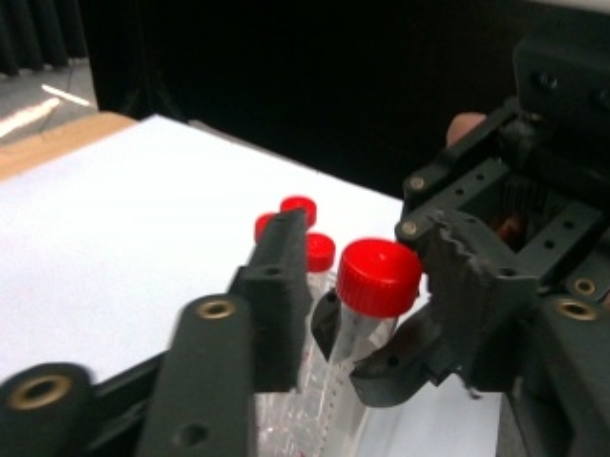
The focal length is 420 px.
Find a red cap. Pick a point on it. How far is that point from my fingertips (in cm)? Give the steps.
Where the fingertips would meet: pixel (367, 256), depth ≈ 11.4 cm
Red cap: pixel (380, 265), depth ≈ 10.5 cm
Ahead = object depth - fingertip depth = 10.5 - 11.4 = -0.9 cm
Right of the fingertips ≈ 0.3 cm
Down from the fingertips ≈ 0.2 cm
Straight-line distance = √(ahead² + right² + down²) = √((-0.9)² + 0.3² + 0.2²) = 1.0 cm
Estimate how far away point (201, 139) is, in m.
0.539
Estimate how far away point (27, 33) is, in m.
1.928
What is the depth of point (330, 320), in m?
0.122
